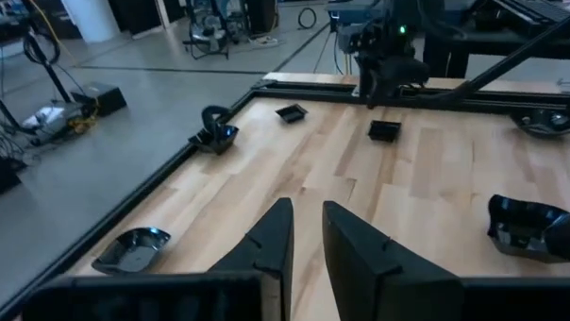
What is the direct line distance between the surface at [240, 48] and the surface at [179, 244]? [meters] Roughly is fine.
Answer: 4.18 meters.
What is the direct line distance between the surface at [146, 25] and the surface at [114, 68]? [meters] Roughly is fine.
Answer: 1.47 meters.
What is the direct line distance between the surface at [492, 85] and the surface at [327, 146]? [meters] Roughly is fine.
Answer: 0.45 meters.
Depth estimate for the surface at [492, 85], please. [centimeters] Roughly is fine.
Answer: 73 centimeters.
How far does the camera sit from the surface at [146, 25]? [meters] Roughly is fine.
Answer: 5.24 meters.
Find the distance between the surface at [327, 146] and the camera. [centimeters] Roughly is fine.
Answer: 63 centimeters.
